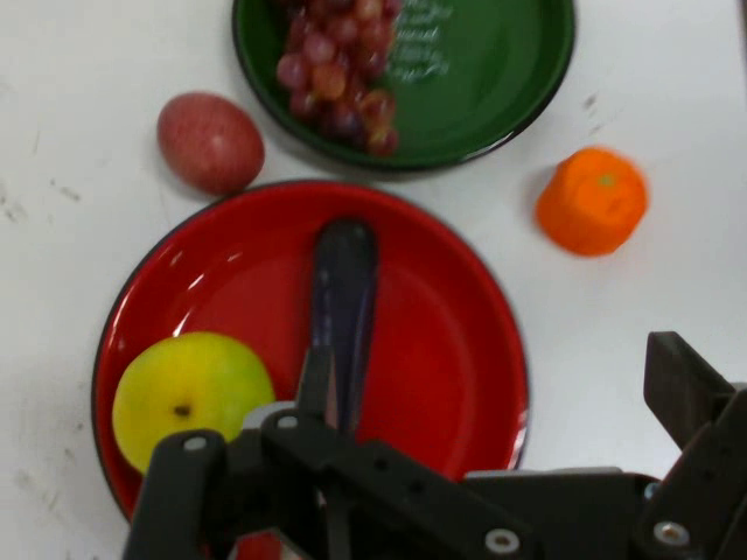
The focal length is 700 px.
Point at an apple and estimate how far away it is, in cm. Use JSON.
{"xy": [193, 397], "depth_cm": 35.6}
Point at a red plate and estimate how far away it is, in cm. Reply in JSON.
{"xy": [467, 350], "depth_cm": 41.5}
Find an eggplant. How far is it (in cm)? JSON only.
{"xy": [342, 303], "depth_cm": 39.5}
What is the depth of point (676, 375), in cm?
16.6
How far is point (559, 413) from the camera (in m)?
0.416
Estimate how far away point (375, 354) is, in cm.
42.2
